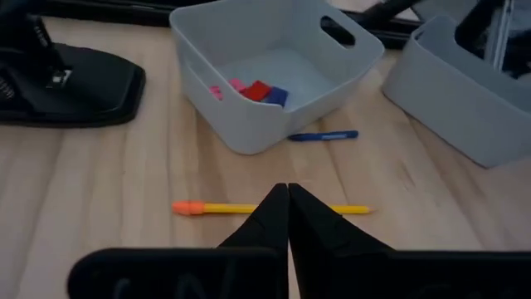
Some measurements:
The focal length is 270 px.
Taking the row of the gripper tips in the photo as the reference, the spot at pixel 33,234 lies below it.
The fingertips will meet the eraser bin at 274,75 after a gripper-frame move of 2 millimetres left, 29 millimetres up and 261 millimetres forward.
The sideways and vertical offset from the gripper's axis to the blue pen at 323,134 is 53 millimetres right and 30 millimetres down.
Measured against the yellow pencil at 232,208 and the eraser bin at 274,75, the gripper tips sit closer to the yellow pencil.
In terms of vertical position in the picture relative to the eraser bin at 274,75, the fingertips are further down.
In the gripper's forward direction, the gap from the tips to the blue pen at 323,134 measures 194 millimetres.
